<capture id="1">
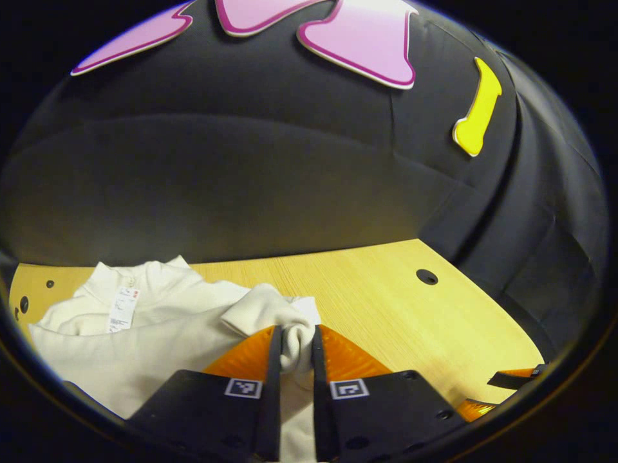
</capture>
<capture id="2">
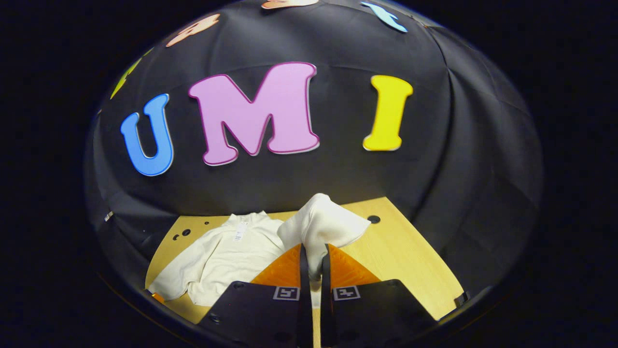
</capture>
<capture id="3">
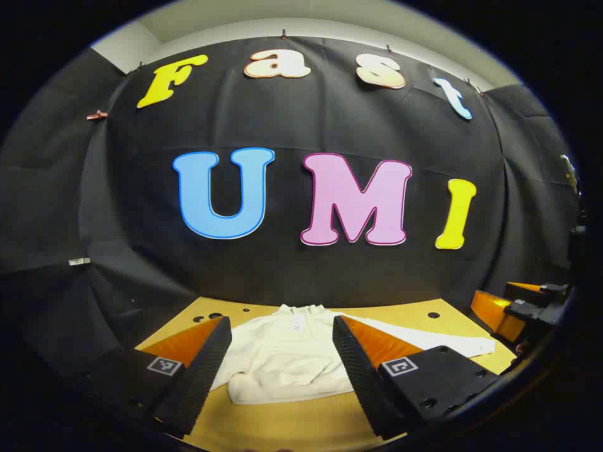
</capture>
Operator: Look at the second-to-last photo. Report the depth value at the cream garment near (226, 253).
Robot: roughly 16.7 inches
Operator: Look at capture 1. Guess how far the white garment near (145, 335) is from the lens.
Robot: roughly 5.8 inches
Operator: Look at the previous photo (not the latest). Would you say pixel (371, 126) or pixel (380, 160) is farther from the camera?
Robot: pixel (380, 160)
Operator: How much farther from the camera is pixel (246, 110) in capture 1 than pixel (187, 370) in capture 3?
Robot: 3.3 inches
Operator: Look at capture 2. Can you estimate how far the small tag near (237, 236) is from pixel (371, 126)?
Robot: roughly 25.7 inches
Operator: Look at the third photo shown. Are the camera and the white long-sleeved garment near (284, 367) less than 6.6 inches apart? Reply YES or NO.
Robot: NO
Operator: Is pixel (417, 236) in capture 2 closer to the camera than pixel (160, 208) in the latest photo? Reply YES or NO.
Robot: YES
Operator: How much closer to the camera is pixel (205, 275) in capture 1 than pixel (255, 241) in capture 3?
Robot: 14.5 inches
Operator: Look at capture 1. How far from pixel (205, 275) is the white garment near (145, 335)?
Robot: roughly 5.4 inches
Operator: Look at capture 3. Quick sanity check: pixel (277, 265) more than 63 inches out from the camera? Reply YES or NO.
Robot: NO
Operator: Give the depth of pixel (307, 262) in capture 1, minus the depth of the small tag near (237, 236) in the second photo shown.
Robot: -6.8 inches
